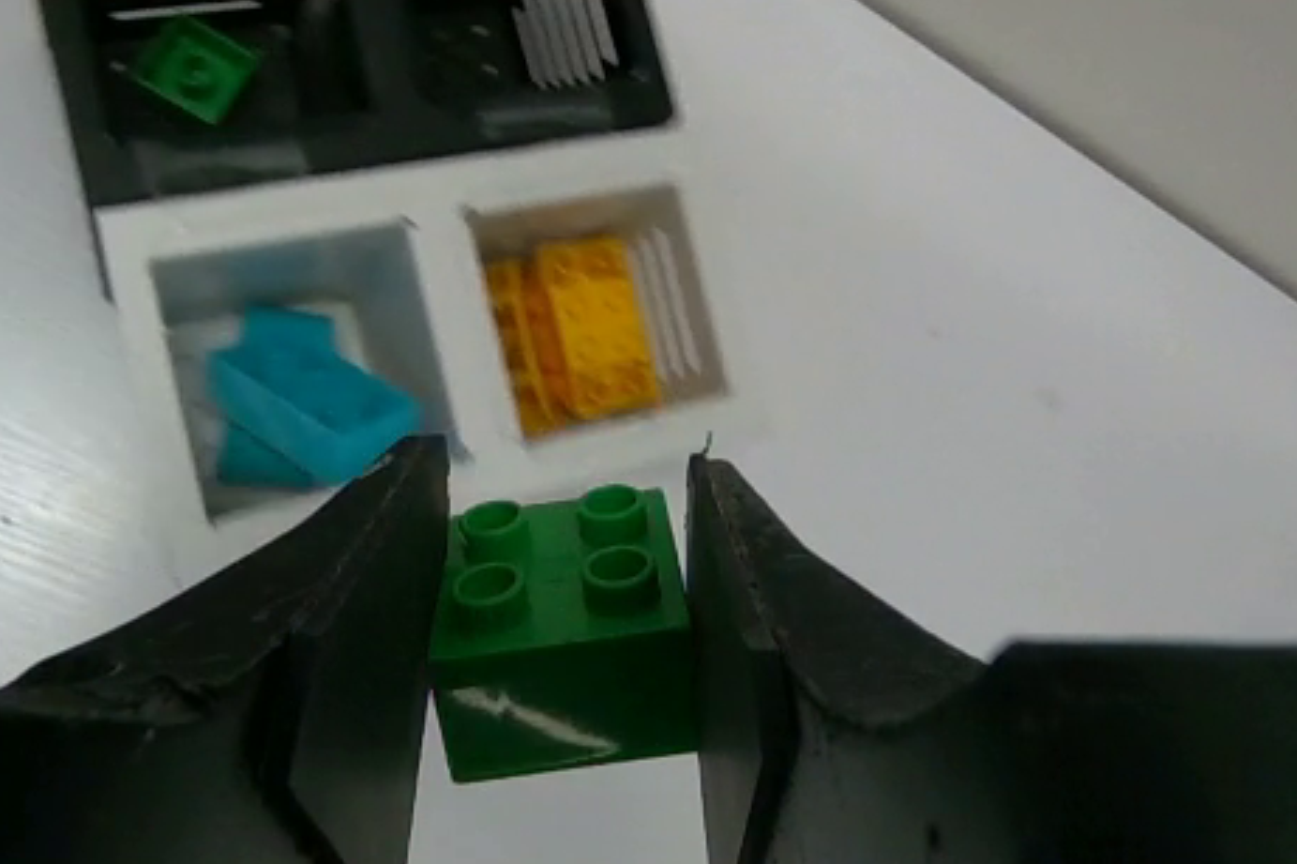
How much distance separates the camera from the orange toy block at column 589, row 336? The camera is 40.2 centimetres from the orange toy block at column 589, row 336.
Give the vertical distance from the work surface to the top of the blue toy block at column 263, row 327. It reaches 9.2 centimetres.
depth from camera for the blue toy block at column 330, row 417 It's roughly 32.6 centimetres from the lens.
